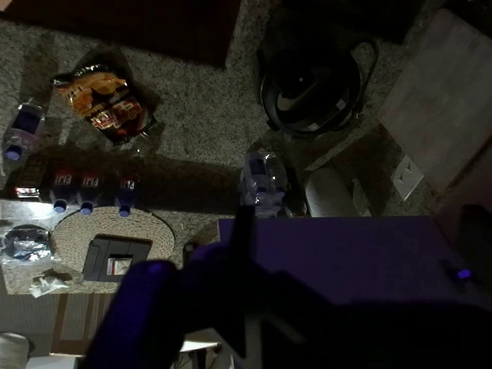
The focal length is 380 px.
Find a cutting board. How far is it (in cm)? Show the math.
Position in the image: (466, 81)
Opposite edges: (410, 157), (491, 39)
Apparent span = sqrt((491 - 410)^2 + (157 - 39)^2) = 143 px
True span: about 36.4 cm
Depth = focal length * true span / apparent span = 380 * 36.4 / 143 = 96.7 cm
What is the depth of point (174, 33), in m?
1.038
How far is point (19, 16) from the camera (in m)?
0.862
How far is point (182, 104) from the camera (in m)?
1.077
